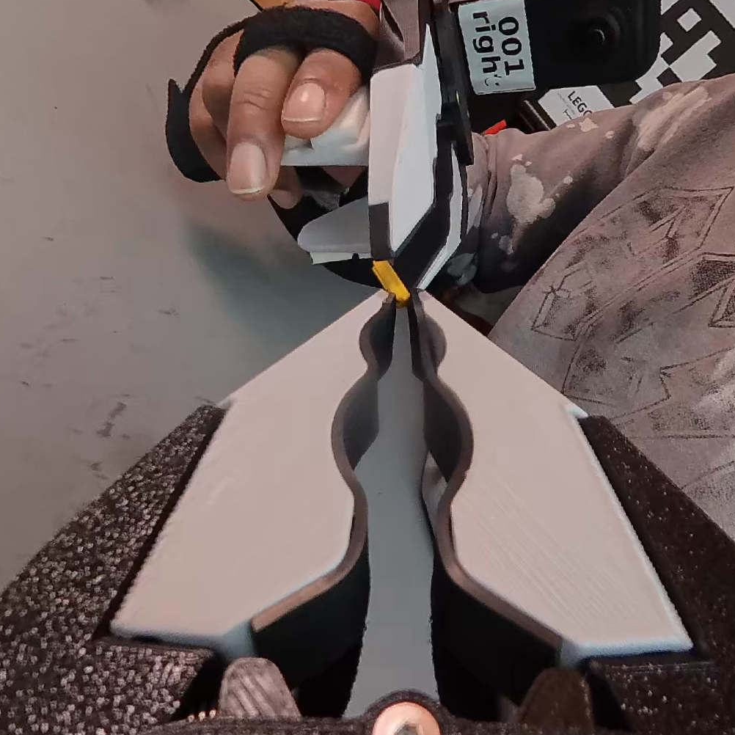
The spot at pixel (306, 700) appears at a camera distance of 184 millimetres.
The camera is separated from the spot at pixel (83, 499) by 173 millimetres.
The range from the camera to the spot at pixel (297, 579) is 71 millimetres.
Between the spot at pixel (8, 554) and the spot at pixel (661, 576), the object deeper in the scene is the spot at pixel (8, 554).
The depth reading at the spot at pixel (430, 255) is 173 millimetres.
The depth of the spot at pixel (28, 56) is 276 millimetres.
